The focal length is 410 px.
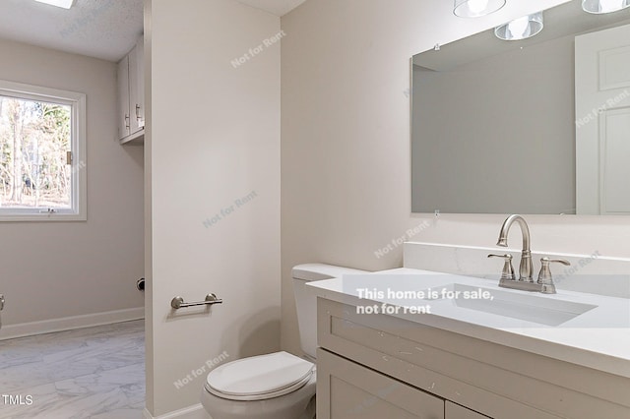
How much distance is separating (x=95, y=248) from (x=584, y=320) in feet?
12.7

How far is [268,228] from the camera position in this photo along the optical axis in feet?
7.85

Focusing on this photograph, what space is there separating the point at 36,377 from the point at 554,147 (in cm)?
309

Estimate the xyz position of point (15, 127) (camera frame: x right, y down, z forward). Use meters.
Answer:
(-2.52, -0.69, 3.42)

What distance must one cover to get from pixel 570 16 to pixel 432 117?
1.76ft

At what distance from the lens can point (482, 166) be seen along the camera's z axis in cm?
147

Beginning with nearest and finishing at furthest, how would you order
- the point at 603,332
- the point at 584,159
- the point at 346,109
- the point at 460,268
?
the point at 603,332, the point at 584,159, the point at 460,268, the point at 346,109

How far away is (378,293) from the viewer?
3.81 feet

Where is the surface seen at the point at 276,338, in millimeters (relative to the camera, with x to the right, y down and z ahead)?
(-232, 773, 2426)

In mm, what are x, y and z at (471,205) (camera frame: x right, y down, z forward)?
(575, -16, 1497)

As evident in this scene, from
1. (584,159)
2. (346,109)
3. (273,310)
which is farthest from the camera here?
(273,310)

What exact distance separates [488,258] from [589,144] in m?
0.46

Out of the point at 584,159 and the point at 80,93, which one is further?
the point at 80,93

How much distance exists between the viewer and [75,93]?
360 centimetres

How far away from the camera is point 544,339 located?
764mm

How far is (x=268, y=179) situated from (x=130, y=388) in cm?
151

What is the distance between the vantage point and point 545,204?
1303mm

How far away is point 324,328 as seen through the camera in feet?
4.14

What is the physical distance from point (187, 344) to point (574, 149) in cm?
187

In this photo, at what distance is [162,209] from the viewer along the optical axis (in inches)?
78.2

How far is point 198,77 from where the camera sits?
2.10 m

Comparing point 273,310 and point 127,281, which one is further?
point 127,281

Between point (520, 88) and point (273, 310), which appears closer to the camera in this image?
point (520, 88)
